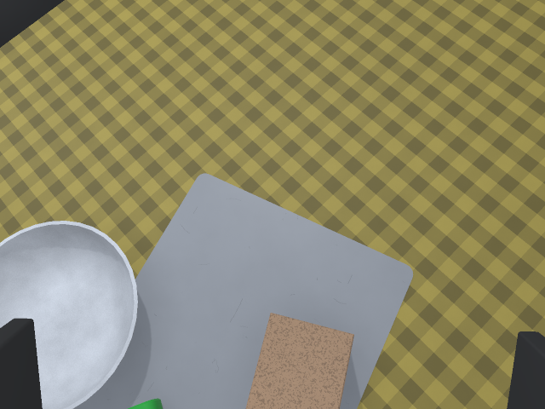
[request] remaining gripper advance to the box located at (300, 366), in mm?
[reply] Approx. 173 mm.
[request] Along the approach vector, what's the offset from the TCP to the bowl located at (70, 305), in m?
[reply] Approx. 0.272 m.
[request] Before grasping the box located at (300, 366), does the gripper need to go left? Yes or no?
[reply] No.
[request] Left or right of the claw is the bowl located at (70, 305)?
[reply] Left.
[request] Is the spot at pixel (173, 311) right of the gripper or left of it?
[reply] Left.
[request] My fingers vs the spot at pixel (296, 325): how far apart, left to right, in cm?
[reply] Right 1.3 cm.
